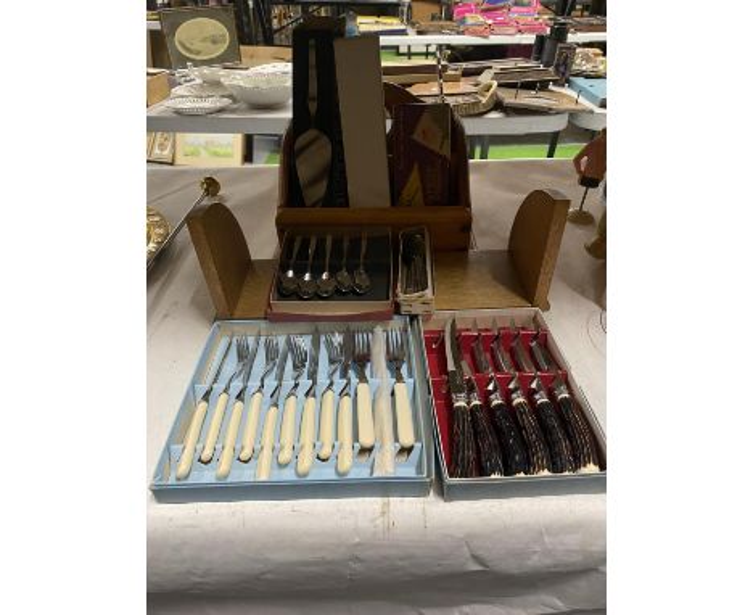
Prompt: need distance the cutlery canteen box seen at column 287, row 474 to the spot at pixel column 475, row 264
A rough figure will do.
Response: 40cm

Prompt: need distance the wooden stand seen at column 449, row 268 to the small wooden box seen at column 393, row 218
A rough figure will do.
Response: 10cm

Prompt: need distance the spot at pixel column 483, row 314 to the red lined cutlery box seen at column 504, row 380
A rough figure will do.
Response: 12cm

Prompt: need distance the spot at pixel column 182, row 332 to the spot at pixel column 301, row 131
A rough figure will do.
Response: 28cm

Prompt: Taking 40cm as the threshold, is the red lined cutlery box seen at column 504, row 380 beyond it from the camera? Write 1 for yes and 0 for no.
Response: 1

